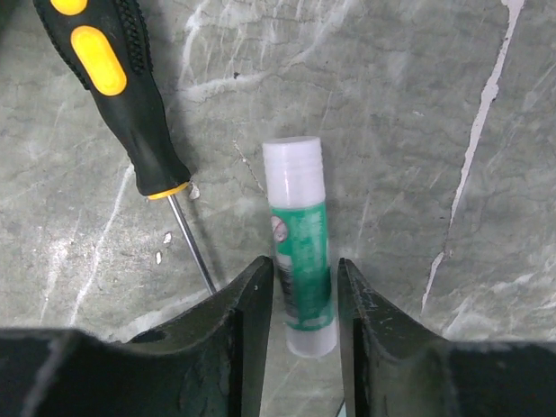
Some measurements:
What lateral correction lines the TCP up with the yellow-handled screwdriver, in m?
left by 0.056
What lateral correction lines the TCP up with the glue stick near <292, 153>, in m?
left by 0.004
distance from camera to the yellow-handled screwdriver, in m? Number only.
0.105
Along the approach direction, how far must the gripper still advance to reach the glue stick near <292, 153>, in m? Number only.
0.016
